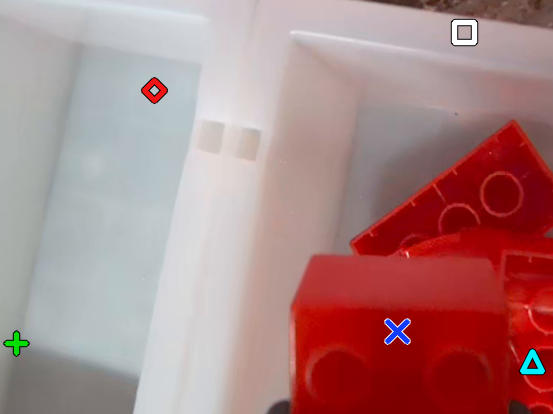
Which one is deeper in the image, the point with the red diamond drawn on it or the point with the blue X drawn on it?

My answer is the point with the red diamond drawn on it.

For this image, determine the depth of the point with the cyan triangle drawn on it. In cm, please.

15.0 cm or so.

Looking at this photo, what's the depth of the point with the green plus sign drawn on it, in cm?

The point with the green plus sign drawn on it sits about 24.9 cm away.

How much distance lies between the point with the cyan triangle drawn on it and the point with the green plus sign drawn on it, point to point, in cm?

Approximately 19.6 cm.

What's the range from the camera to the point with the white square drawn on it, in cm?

It's about 11.0 cm away.

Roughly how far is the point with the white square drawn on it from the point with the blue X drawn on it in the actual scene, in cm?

Straight line: 6.6 cm.

